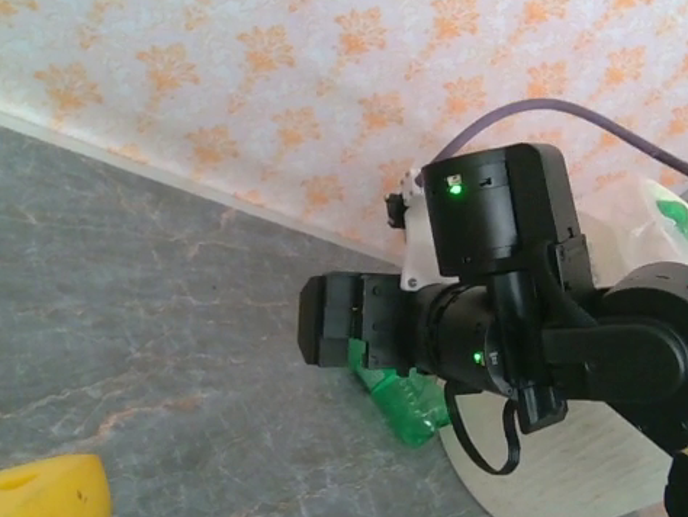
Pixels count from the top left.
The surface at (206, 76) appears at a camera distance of 57 cm.
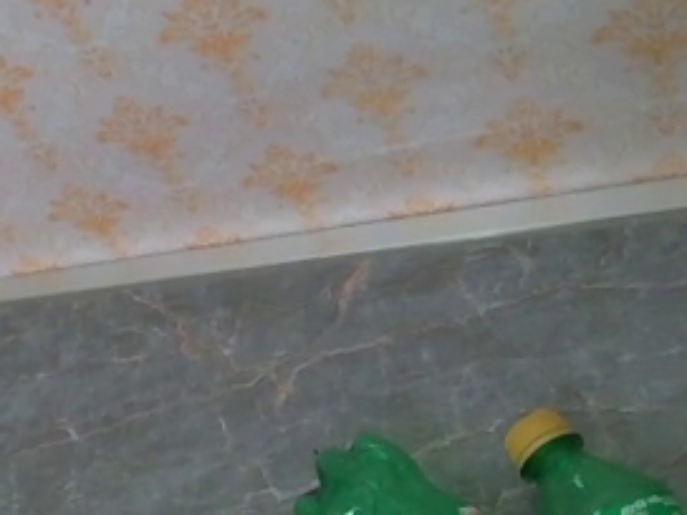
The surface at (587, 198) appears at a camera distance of 59 cm.
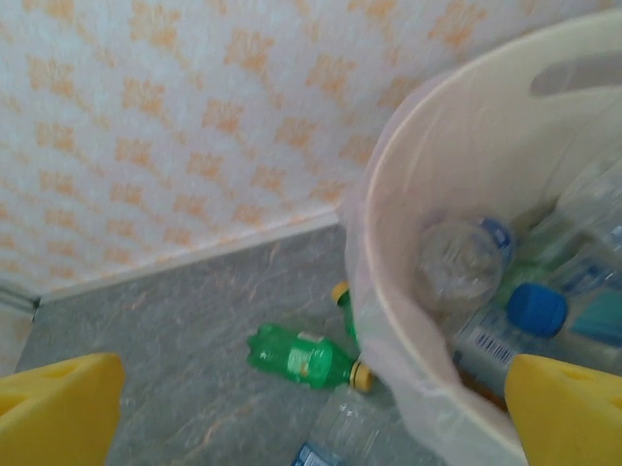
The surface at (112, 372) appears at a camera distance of 9 cm.
